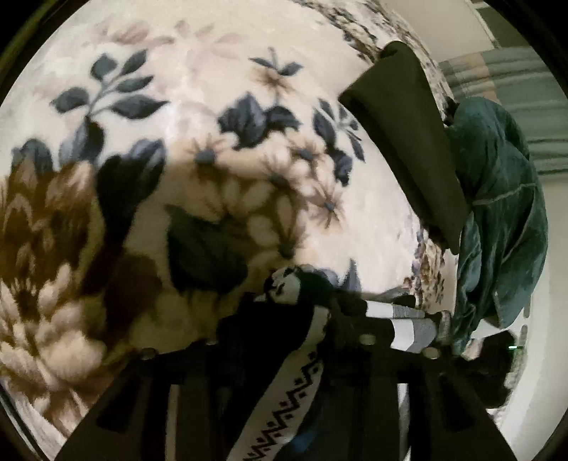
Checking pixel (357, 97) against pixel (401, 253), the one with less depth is pixel (357, 97).
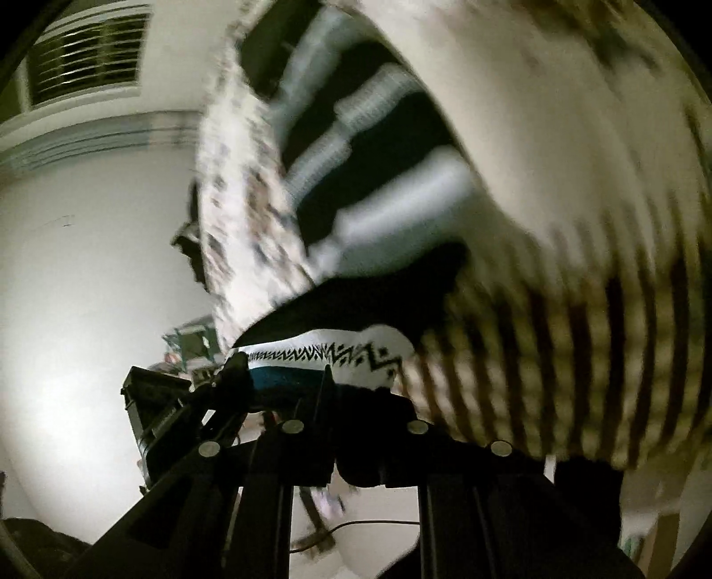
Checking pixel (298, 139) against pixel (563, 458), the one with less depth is pixel (563, 458).
